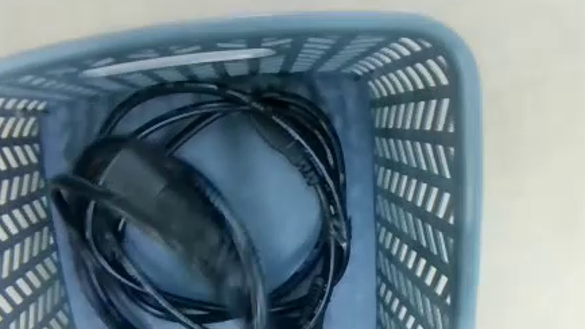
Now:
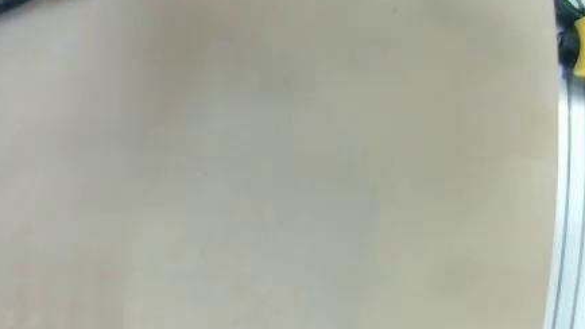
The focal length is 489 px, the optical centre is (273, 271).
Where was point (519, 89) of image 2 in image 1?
out of view
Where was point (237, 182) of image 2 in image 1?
out of view
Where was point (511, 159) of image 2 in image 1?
out of view
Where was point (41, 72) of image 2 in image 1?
out of view
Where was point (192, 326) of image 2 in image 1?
out of view
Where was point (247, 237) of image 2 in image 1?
out of view
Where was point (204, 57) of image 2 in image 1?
out of view
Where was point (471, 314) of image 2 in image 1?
out of view
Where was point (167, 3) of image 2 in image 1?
out of view
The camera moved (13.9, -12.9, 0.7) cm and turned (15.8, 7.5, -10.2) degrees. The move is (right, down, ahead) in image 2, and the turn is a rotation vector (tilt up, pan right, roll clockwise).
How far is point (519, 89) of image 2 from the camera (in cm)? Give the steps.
In image 1: out of view, so can't triangulate
Depth ≈ 31.2 cm
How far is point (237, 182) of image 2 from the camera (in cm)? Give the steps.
In image 1: out of view, so can't triangulate
Depth ≈ 29.0 cm
